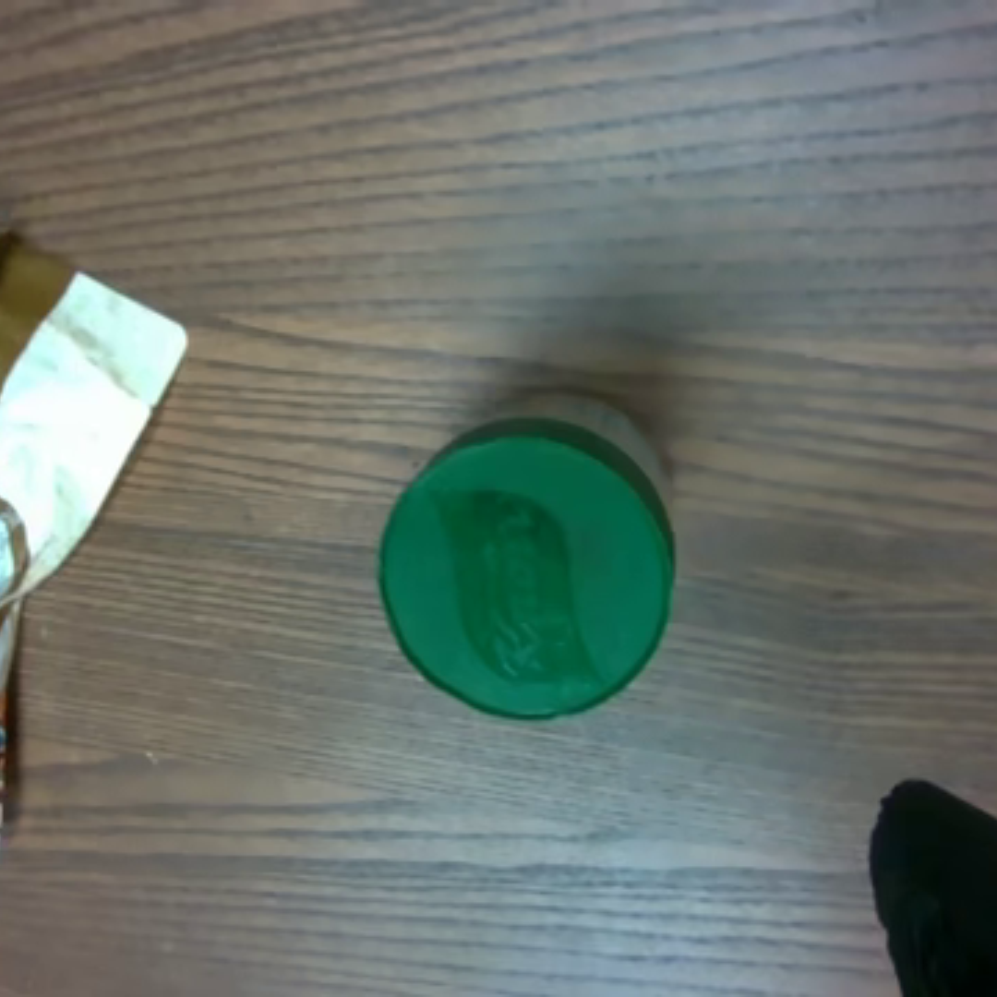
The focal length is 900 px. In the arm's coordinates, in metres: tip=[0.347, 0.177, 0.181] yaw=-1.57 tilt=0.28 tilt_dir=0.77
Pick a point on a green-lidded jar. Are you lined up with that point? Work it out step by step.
Green-lidded jar: at (527, 535)
Where the gripper would land: (540, 551)
Error right in the picture: about -0.003 m
Error up in the picture: about 0.003 m
Picture right, in the arm's axes = (cos(yaw), sin(yaw)) = (cos(-1.57), sin(-1.57)) = (0.001, -1.000)
Picture up, in the arm's axes = (-sin(yaw), cos(yaw)) = (1.000, 0.001)
Move = error right * picture right + error up * picture up = -0.003 * (0.001, -1.000) + 0.003 * (1.000, 0.001) = (0.003, 0.003) m
Target = tip + move = (0.347, 0.177) + (0.003, 0.003) = (0.350, 0.180) m
Length of the move = sqrt(0.003^2 + 0.003^2) = 0.004 m
Lined up (within 0.02 m)? 0.004 < 0.02, so yes
